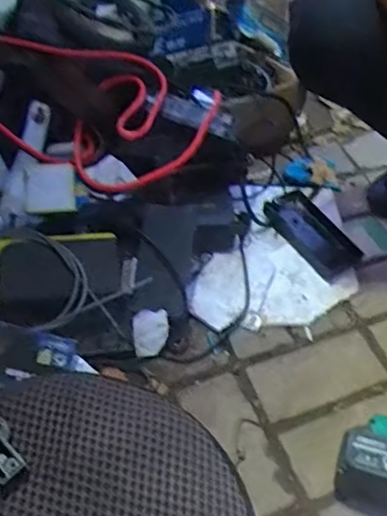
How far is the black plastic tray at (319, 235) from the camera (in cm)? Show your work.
Edges: (276, 198), (347, 269)
Physical span ≈ 16.7 cm
Span in pixels = √((347 − 276)² + (269 − 198)²) = 100 px
Focal length ≈ 570 px
Depth = focal length × physical span ÷ span in pixels = 570 × 16.7 ÷ 100 = 95.2 cm
